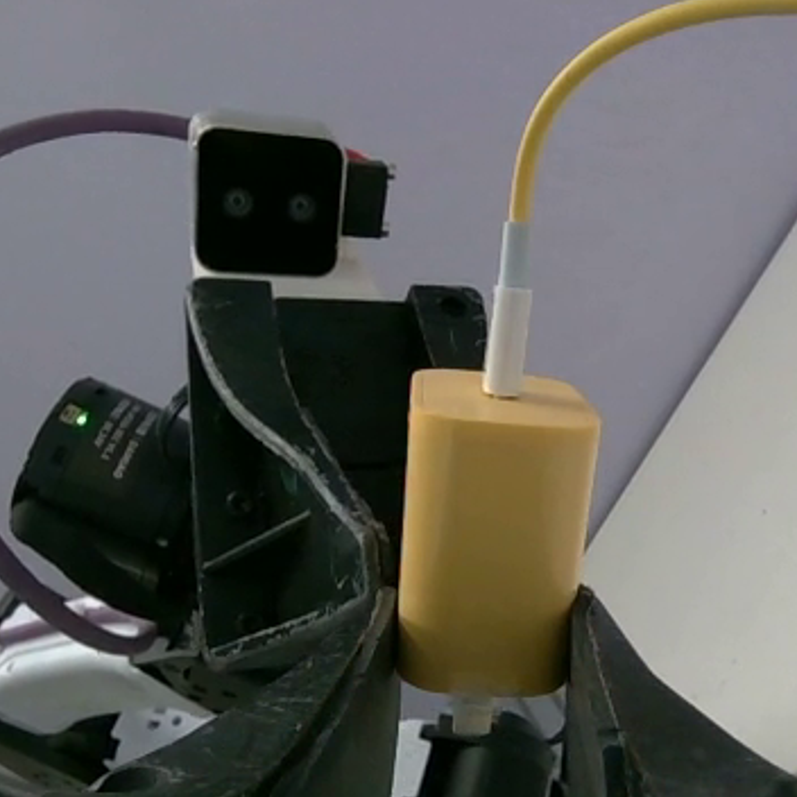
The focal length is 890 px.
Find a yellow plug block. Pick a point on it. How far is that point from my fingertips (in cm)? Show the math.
Where the fingertips would meet: pixel (484, 618), depth ~ 14.9 cm
Yellow plug block: pixel (501, 467), depth ~ 12.4 cm
Forward = object depth - fingertip depth = 12.4 - 14.9 = -2.5 cm
Right of the fingertips ~ 0.3 cm
Down from the fingertips ~ -2.4 cm
Distance = sqrt(forward**2 + right**2 + down**2) = sqrt((-2.5)**2 + 0.3**2 + (-2.4)**2) = 3.5 cm
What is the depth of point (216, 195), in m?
0.249
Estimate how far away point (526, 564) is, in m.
0.128
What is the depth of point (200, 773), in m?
0.078
